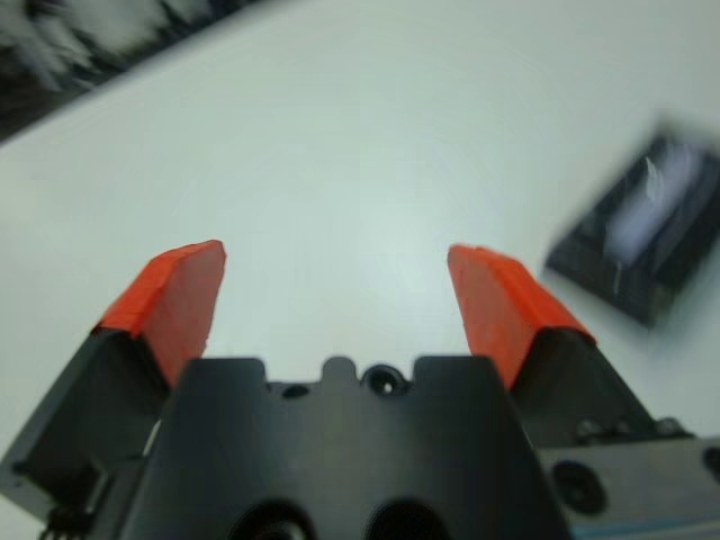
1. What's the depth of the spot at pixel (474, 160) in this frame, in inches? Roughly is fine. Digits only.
9
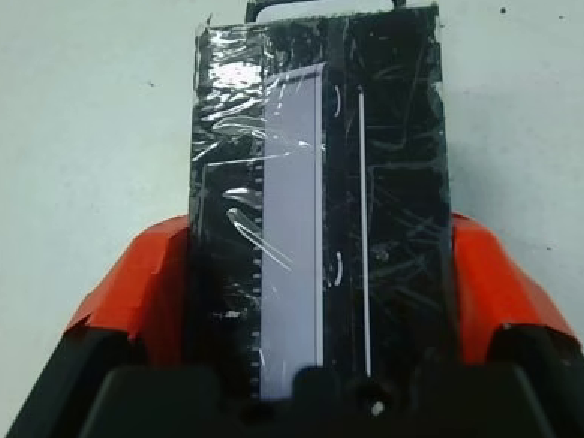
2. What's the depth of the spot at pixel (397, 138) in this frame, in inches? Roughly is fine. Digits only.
4
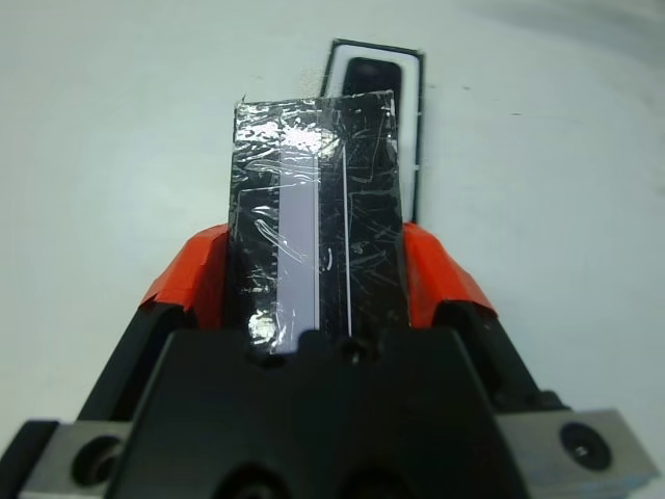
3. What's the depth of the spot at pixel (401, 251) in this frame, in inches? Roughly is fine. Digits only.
4
